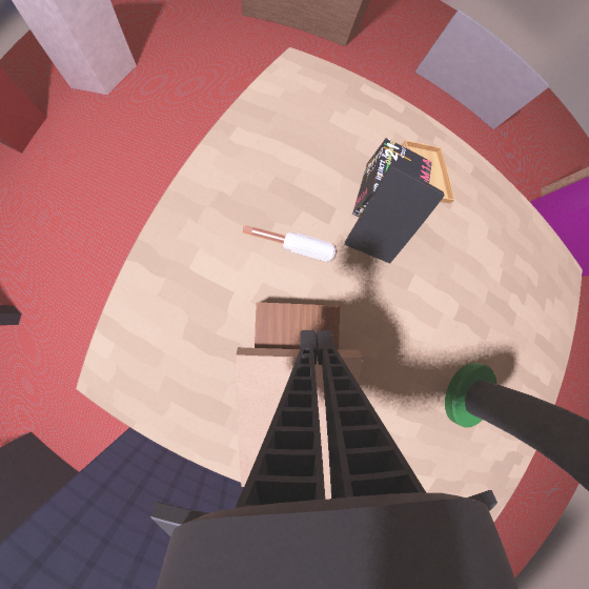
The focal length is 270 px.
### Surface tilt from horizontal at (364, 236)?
Around 61 degrees.

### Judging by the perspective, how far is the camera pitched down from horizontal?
Around 82 degrees.

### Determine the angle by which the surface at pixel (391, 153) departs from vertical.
Around 90 degrees.

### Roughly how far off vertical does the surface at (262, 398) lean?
Around 73 degrees.

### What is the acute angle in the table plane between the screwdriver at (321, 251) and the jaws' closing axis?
Around 14 degrees.

